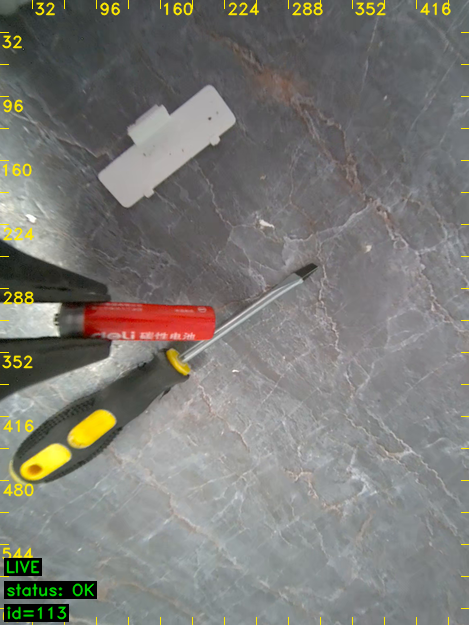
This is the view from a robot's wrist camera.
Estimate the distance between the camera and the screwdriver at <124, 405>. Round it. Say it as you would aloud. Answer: twelve centimetres
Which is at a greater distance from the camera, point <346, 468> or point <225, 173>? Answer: point <346, 468>
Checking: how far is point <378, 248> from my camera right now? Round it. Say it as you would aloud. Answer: thirteen centimetres
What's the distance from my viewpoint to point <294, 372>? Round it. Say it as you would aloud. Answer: fourteen centimetres
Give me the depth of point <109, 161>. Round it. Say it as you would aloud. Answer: eleven centimetres
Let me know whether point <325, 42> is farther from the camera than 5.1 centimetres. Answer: yes
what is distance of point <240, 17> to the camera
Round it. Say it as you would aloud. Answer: eleven centimetres
